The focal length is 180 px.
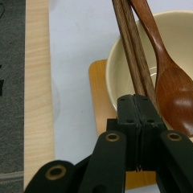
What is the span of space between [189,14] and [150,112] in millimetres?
108

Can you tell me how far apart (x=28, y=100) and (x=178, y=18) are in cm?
19.2

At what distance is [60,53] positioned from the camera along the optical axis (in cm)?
22.5

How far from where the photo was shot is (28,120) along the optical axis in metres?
0.219

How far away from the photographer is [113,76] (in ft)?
0.446

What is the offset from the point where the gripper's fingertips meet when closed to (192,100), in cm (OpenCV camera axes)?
(5.9, -0.5, 2.9)

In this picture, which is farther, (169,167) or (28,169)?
(28,169)

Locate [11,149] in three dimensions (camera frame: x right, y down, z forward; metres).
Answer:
(-0.390, 0.245, 0.858)

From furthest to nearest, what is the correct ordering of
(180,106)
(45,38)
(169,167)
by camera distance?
(45,38)
(180,106)
(169,167)

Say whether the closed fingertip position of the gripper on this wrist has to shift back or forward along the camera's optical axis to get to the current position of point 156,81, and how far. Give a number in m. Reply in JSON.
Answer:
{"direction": "forward", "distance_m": 0.035}

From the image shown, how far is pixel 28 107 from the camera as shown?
8.87 inches

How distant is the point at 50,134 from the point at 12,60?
3.228ft

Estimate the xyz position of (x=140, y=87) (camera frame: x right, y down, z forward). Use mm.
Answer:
(29, -6, 111)

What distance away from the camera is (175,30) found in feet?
0.493

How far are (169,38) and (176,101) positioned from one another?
0.201 feet

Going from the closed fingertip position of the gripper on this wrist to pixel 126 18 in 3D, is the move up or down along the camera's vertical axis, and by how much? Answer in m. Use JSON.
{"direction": "up", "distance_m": 0.069}

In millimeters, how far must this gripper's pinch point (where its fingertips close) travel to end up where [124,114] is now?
29

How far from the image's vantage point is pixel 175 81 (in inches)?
5.54

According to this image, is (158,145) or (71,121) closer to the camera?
(158,145)

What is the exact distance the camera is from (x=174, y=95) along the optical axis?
0.141 metres

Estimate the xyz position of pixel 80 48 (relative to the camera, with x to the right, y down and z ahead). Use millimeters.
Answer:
(-19, -60, 224)

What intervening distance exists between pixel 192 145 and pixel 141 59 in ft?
0.220

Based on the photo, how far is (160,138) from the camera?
0.068m

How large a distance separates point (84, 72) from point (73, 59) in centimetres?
2.5

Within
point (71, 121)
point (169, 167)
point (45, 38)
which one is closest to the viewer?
point (169, 167)

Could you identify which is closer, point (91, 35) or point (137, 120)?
point (137, 120)

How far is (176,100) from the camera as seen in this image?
14.1 centimetres
